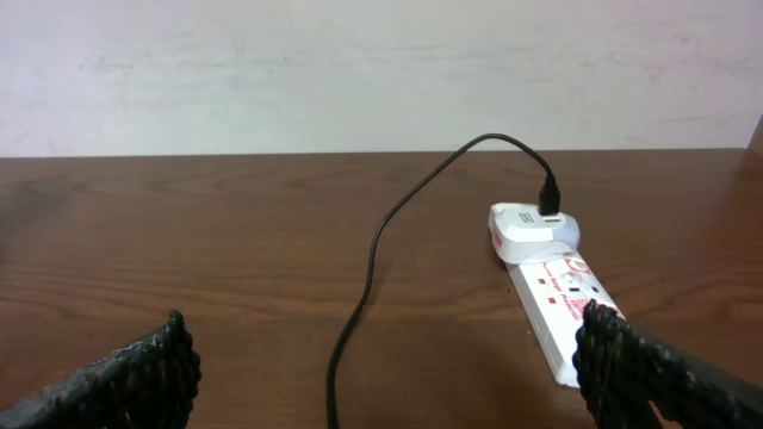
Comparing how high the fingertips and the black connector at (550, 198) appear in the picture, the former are lower.
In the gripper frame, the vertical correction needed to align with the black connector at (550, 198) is 56 mm down.
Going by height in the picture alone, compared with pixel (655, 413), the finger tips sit higher.
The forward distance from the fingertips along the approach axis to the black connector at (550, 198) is 238 mm.
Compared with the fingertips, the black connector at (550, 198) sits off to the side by 147 mm right.
